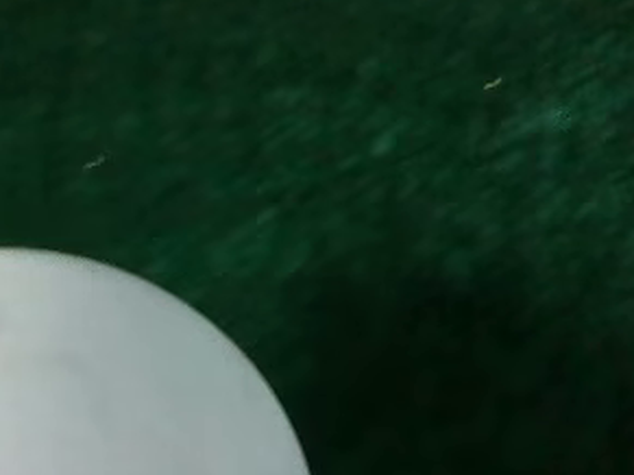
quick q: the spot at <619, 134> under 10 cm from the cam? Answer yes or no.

no

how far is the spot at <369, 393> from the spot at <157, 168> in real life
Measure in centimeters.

~6.1 cm

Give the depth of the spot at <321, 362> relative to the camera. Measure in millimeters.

~264 mm

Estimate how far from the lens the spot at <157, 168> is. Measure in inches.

~10.2 in

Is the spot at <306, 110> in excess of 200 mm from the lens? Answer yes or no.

yes

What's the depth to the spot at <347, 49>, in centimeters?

~26.3 cm

